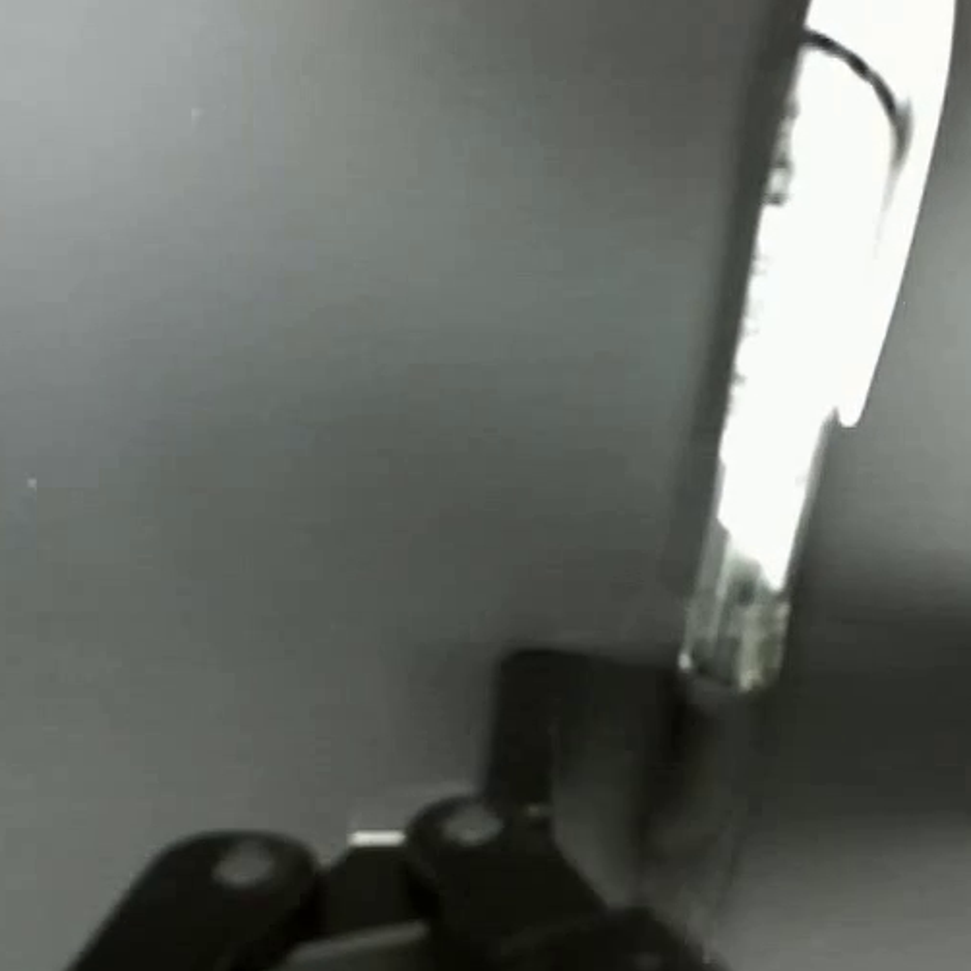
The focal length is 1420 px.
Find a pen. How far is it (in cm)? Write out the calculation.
Position in the image: (850, 165)
Opposite edges: (751, 268), (894, 302)
Size in pixels = sqrt((894 - 751)^2 + (302 - 268)^2) = 147 px
Actual size ≈ 1.6 cm
Distance = focal length * actual size / size in pixels = 1420 * 1.6 / 147 = 15.5 cm
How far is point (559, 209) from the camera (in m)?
0.152
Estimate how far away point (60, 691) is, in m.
0.175
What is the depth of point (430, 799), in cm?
17.8
